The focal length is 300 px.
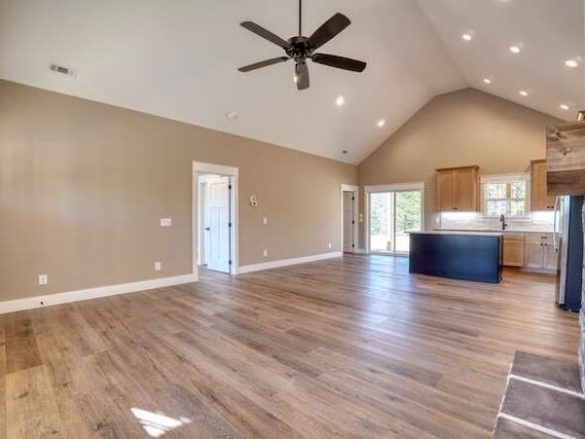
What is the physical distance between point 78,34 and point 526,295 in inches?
278

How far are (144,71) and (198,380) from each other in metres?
4.26

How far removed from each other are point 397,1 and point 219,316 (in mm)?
5322

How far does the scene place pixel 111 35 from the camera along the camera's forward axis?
384 cm

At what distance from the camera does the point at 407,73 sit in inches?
274

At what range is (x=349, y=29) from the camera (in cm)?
499

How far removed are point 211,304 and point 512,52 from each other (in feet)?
19.5

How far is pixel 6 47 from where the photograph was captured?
3.69 metres

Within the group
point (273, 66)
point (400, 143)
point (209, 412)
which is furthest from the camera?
point (400, 143)

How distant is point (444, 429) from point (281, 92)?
5.59m

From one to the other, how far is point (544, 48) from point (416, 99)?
4219 mm

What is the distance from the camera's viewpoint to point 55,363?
270 cm

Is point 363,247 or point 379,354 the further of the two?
point 363,247

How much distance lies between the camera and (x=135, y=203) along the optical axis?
517 centimetres

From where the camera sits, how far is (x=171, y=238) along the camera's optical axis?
18.5 feet

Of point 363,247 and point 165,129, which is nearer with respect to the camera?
point 165,129

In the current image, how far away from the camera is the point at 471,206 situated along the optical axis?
293 inches

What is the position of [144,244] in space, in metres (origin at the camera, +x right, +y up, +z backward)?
(-2.51, -0.42, -5.28)

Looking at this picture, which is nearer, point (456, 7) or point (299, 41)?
point (299, 41)

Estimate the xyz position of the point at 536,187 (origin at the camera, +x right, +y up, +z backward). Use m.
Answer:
(5.50, 0.72, -6.60)

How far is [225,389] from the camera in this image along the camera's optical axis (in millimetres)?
2236

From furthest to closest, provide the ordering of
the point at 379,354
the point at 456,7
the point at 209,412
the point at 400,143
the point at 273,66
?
the point at 400,143 > the point at 273,66 > the point at 456,7 > the point at 379,354 > the point at 209,412

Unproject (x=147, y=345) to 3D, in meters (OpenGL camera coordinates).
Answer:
(-1.39, -1.22, -3.00)
